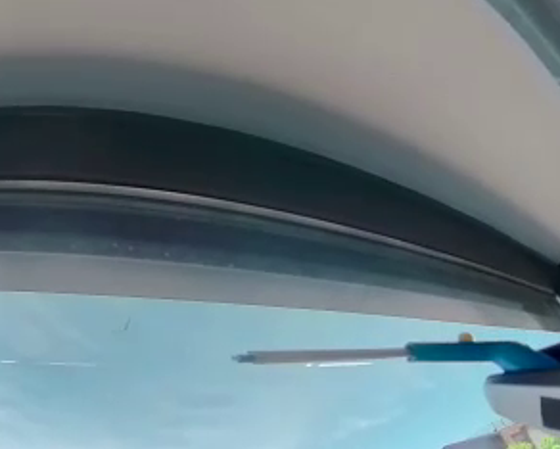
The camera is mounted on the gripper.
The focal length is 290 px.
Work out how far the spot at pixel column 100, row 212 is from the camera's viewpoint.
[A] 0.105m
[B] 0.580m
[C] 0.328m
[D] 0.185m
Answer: [C] 0.328m
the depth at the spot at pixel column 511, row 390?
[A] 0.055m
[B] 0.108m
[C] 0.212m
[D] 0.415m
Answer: [B] 0.108m
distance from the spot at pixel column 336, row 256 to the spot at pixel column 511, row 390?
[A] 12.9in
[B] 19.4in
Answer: [A] 12.9in
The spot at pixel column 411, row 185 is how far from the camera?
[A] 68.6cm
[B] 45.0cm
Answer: [B] 45.0cm
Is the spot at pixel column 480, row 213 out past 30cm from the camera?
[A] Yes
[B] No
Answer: [A] Yes
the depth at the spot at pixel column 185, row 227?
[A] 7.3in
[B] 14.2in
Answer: [B] 14.2in
